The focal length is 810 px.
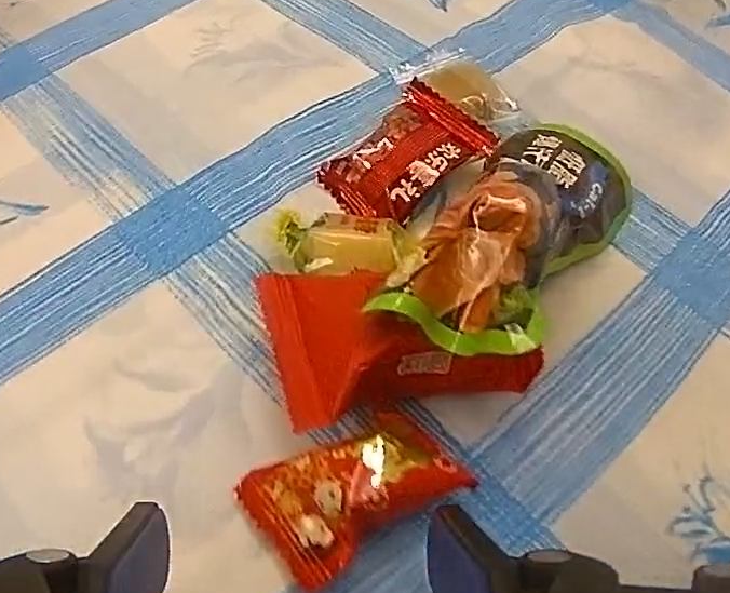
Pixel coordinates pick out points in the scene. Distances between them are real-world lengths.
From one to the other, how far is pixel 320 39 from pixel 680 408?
0.617ft

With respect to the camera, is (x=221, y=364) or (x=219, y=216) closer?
(x=221, y=364)

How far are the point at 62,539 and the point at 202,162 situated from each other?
5.09 inches

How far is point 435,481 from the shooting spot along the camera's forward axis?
0.17m

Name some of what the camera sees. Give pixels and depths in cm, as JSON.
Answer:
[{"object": "red candy", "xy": [353, 489], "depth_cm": 17.0}]

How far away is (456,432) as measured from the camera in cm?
20.0

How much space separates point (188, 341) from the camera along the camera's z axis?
8.36 inches

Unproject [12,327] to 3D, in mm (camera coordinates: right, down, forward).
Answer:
(-99, 8, 212)

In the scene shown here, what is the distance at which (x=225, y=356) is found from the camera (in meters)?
0.21

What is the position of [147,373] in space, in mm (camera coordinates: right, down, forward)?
(-57, 20, 206)

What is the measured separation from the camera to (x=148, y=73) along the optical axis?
28.4 centimetres

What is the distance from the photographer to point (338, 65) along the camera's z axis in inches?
11.36

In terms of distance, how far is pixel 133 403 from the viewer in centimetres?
20.0

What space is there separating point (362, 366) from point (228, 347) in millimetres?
48

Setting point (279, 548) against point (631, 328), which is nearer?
point (279, 548)

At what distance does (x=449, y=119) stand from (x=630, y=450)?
0.12 meters

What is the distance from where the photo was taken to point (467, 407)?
204mm

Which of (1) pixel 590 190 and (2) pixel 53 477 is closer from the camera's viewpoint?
(2) pixel 53 477
